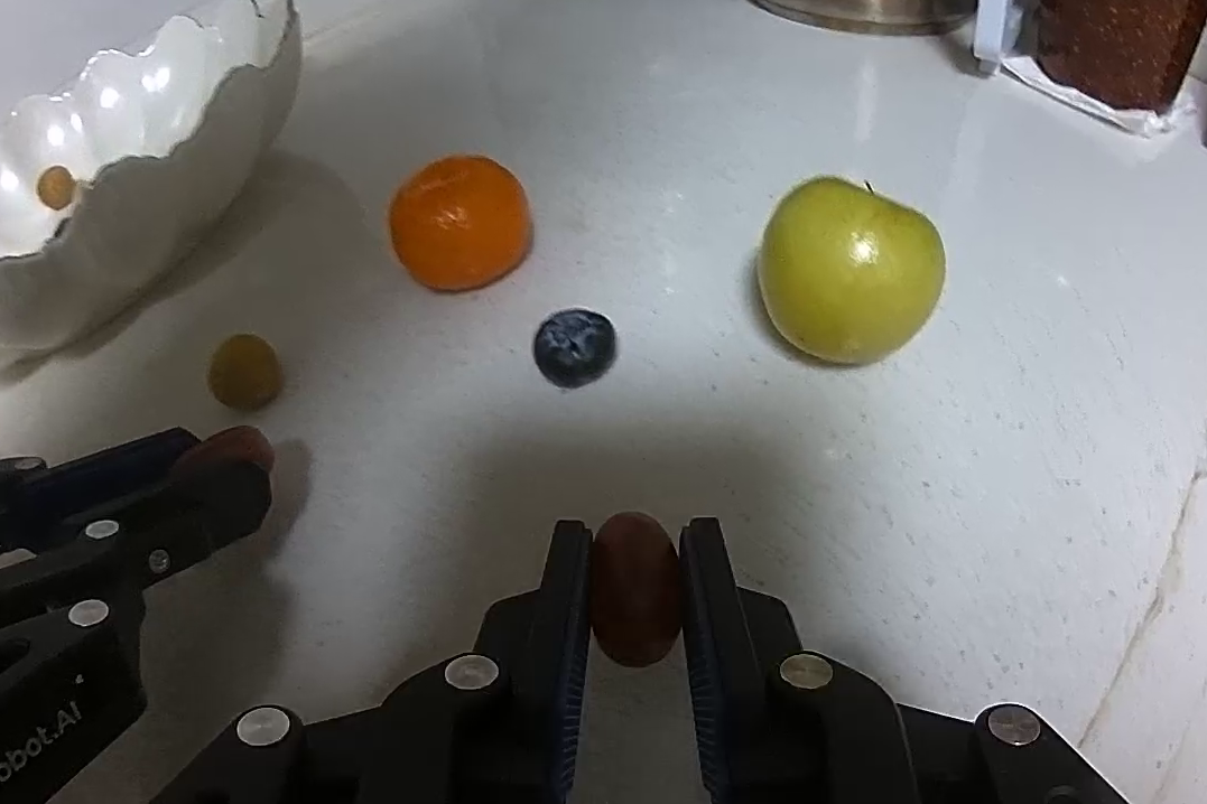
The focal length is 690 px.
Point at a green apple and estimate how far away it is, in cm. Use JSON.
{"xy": [851, 268], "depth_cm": 15.1}
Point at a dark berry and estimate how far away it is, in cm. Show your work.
Location: (577, 344)
Opposite edges: (537, 365), (613, 327)
Apparent size = √((613 − 537)² + (365 − 327)²) = 85 px
Real size ≈ 2.2 cm
Distance from the camera = focal length × real size / apparent size = 690 × 2.2 / 85 = 17.9 cm
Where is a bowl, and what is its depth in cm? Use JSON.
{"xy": [197, 81], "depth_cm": 32.7}
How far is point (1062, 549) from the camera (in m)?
0.134
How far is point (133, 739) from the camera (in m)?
0.115
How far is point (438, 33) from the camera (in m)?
0.403
